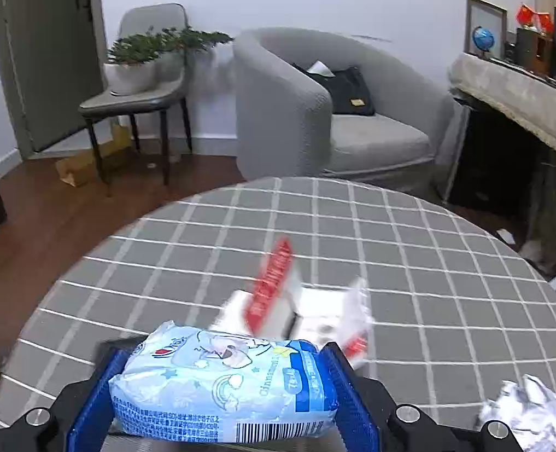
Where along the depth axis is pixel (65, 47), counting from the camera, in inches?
74.0 inches.

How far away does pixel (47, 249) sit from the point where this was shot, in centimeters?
104.7 centimeters.

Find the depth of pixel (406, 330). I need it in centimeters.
21.8 centimeters.

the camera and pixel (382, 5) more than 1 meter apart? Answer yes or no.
Yes.

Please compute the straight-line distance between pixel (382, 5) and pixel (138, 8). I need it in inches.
44.6 inches.

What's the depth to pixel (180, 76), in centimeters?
135.2 centimeters.

